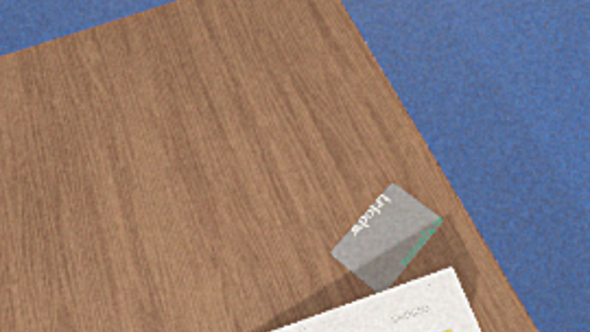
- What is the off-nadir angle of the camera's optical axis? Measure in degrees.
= 27
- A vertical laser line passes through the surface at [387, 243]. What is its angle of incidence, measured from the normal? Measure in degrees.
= 0
